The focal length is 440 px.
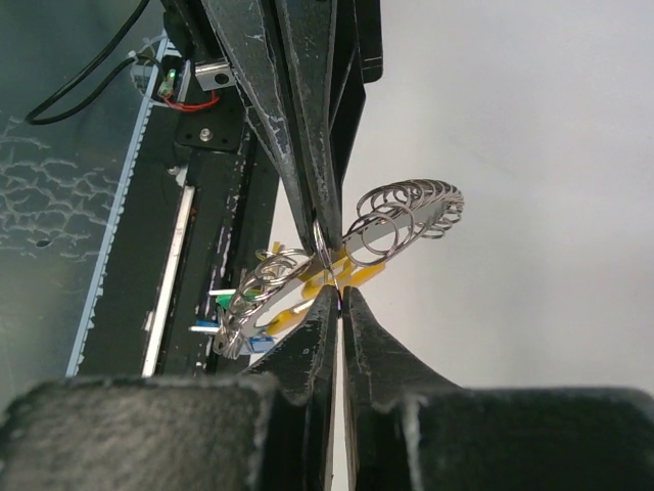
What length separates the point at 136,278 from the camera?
452 mm

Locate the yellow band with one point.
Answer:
[365, 273]

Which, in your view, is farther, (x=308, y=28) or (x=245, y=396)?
(x=308, y=28)

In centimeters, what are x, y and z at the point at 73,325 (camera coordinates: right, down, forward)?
(-24.7, 7.8, 43.6)

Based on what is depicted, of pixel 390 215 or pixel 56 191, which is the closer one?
pixel 390 215

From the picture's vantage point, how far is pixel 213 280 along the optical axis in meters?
0.457

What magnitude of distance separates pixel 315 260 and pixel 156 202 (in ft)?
1.214

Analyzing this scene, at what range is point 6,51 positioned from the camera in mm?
524

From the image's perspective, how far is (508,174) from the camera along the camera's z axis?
20.03 inches

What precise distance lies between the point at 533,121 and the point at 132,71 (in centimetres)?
48.6

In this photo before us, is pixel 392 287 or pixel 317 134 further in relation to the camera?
pixel 392 287

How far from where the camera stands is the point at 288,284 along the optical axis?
159mm

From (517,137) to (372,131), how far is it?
0.584ft

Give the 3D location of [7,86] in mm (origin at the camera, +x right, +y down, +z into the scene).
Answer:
(-363, -181, 511)

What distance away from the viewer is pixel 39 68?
1.702ft

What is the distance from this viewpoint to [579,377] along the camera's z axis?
1.452 feet

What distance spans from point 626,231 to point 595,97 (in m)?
0.182

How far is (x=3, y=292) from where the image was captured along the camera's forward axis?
443mm
